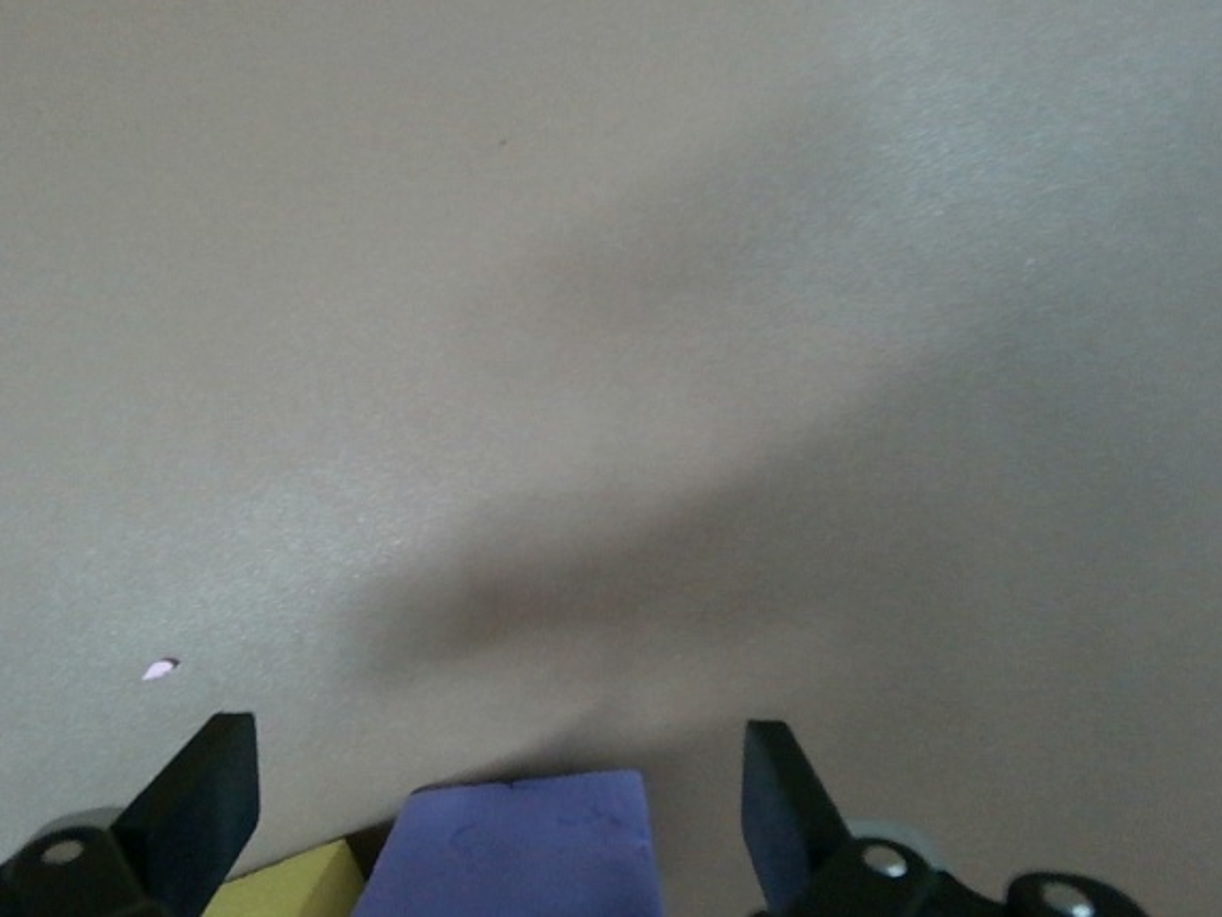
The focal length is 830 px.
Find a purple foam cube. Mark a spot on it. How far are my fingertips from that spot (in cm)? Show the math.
Where the fingertips would meet: at (501, 762), depth: about 16.4 cm
Purple foam cube: at (505, 866), depth: about 16.9 cm
Ahead = object depth - fingertip depth = 16.9 - 16.4 = 0.5 cm
Right of the fingertips: about 0.0 cm
Down from the fingertips: about 2.3 cm
Distance = sqrt(ahead^2 + right^2 + down^2) = sqrt(0.5^2 + 0.0^2 + 2.3^2) = 2.4 cm
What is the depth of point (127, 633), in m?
0.21
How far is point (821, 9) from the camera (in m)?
0.20
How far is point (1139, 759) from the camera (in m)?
0.20
